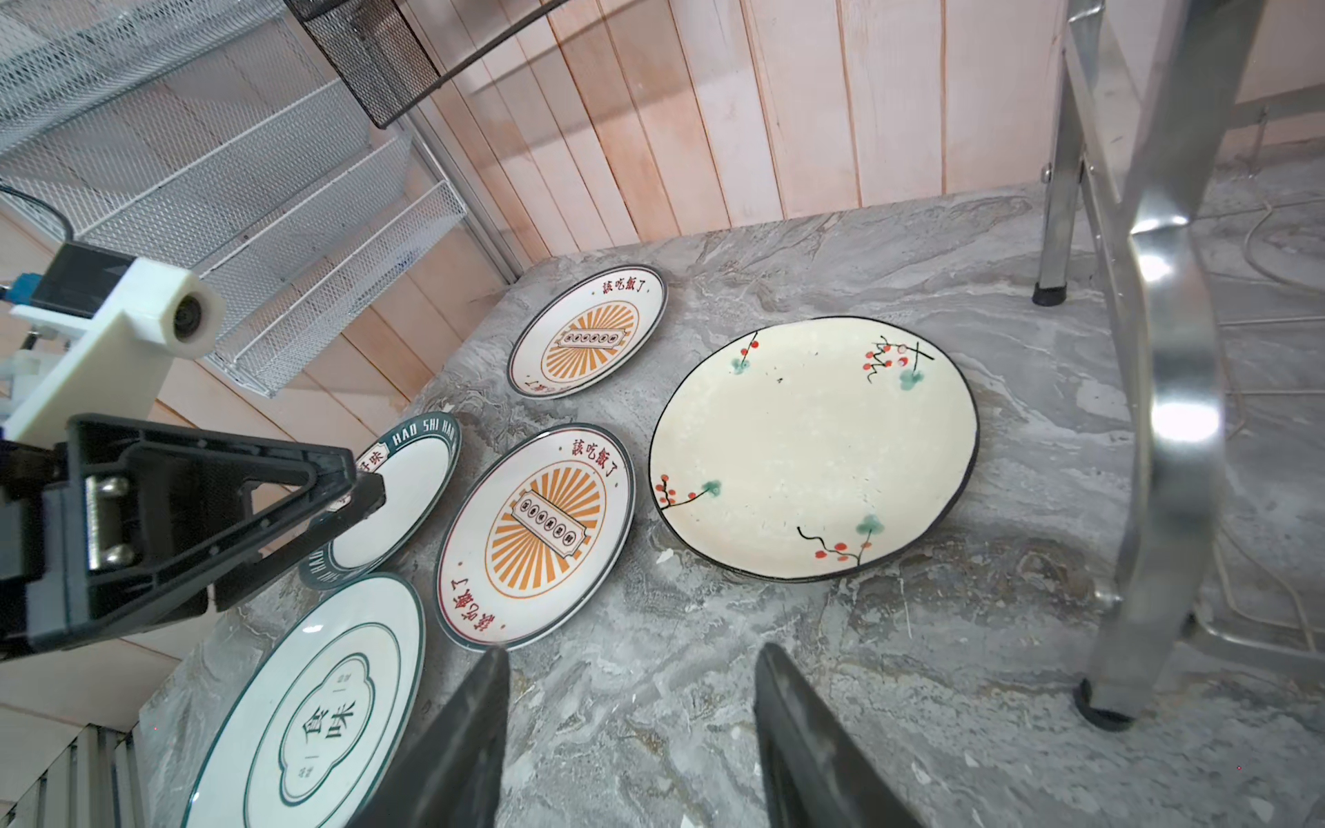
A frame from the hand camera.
Question: quick depth q: does the dish rack at <228, 168> need to go farther from the cam or closer to the cam to get to the cream plate at <816, 435>?
Answer: closer

Question: State whether the cream plate at <816, 435> lies to the right or left of the dish rack at <228, 168> as seen in the image.
Answer: right

Question: Check this for me: is the cream plate at <816, 435> narrower than 140 mm? True or false?
Answer: false

